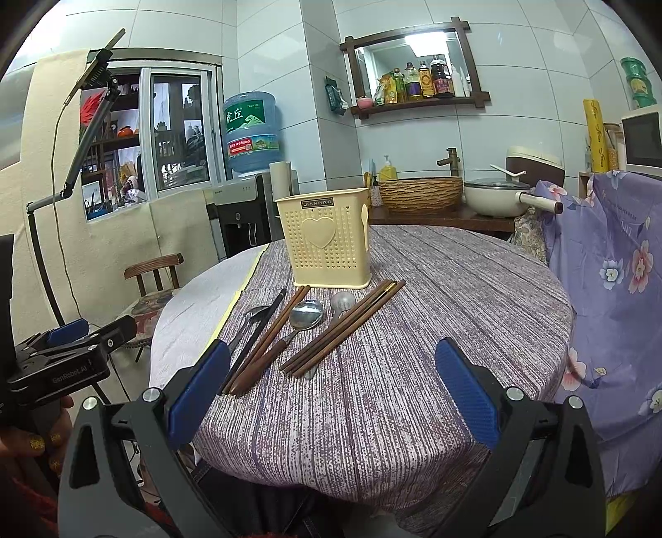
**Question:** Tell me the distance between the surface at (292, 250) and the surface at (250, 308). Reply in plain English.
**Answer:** Around 11.9 centimetres.

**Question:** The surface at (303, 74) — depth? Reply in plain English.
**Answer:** 94.9 centimetres or so.

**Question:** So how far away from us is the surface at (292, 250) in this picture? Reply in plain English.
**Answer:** 42.5 centimetres or so.

